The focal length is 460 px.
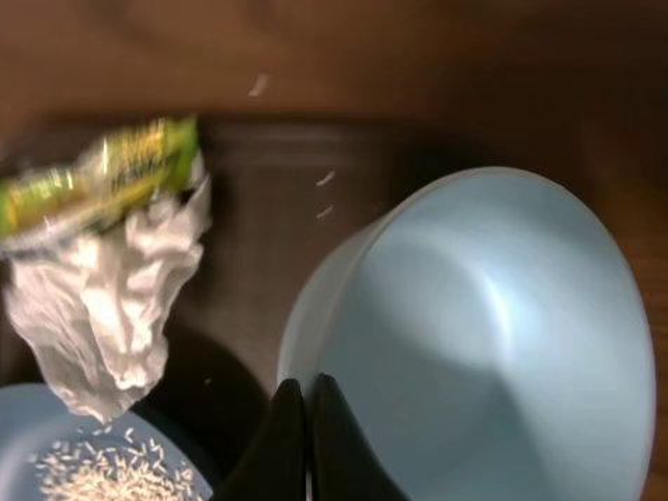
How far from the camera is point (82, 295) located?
0.679ft

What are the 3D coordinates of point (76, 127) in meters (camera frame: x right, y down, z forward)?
(-0.152, -0.073, 0.256)

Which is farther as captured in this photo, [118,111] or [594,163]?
[118,111]

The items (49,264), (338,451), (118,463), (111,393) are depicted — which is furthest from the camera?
(118,463)

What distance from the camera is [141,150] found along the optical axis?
229 millimetres

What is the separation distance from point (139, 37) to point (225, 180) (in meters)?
0.101

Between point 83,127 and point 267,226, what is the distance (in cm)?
12.6

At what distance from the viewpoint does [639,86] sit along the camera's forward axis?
0.228m

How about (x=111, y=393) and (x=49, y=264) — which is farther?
(x=49, y=264)

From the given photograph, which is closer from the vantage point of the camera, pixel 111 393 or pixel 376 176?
pixel 111 393

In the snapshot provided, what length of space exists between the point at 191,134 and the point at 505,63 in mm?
161

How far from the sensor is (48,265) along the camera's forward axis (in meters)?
0.226

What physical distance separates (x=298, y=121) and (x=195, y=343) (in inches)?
5.25

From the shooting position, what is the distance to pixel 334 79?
242mm

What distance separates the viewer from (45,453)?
0.824 ft

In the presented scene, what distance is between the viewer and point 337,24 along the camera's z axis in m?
0.243

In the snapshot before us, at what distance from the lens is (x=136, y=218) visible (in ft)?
0.745

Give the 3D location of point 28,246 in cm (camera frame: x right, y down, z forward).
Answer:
(-16.0, -0.2, 22.6)

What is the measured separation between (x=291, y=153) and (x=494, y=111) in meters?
0.105

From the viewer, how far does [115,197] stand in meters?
0.219

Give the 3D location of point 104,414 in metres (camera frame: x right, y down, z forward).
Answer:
(-0.098, 0.070, 0.187)

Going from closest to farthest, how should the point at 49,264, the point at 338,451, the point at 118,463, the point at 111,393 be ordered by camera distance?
the point at 338,451 < the point at 111,393 < the point at 49,264 < the point at 118,463

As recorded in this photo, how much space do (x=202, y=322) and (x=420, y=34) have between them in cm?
19.1
